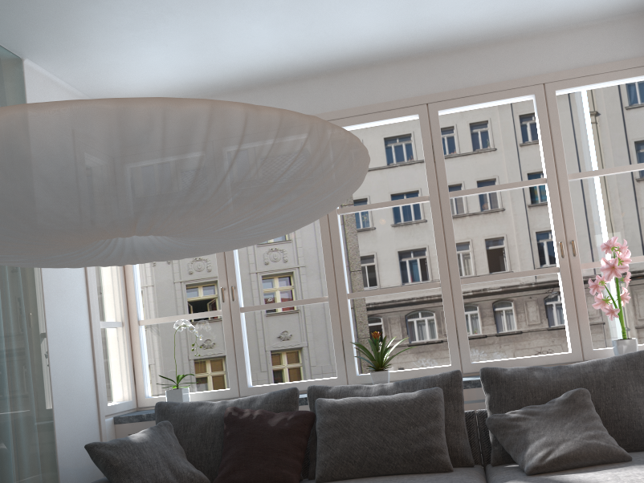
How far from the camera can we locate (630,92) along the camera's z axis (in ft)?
168

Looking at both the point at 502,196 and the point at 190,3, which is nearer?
the point at 190,3

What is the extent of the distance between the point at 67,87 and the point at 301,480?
2.65m

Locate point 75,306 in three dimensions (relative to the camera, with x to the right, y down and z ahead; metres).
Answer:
(-1.38, 0.37, 3.98)

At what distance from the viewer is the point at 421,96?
4.39 metres

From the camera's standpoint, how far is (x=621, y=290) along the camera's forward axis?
50281 millimetres

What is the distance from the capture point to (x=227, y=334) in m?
4.45

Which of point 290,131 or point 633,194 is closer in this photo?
point 290,131

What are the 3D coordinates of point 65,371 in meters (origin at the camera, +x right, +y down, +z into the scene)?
(-1.37, 0.69, 3.76)

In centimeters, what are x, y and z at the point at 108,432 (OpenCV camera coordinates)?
(-125, 112, 411)

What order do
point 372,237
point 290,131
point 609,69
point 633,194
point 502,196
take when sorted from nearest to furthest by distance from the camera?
point 290,131 → point 609,69 → point 633,194 → point 502,196 → point 372,237

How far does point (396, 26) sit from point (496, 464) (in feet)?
7.83

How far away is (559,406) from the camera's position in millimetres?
3283

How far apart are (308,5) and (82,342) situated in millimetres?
2199

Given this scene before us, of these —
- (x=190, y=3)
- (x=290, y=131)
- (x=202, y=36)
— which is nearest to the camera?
(x=290, y=131)

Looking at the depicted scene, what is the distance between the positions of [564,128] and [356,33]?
55.1 meters

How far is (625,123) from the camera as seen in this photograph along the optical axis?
51.2 m

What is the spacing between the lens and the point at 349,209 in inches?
174

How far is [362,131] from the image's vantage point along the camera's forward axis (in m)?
62.0

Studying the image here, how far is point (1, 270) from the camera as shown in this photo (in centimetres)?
337

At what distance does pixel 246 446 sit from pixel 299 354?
191ft

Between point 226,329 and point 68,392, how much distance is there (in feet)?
3.47

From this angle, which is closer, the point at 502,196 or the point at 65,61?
the point at 65,61
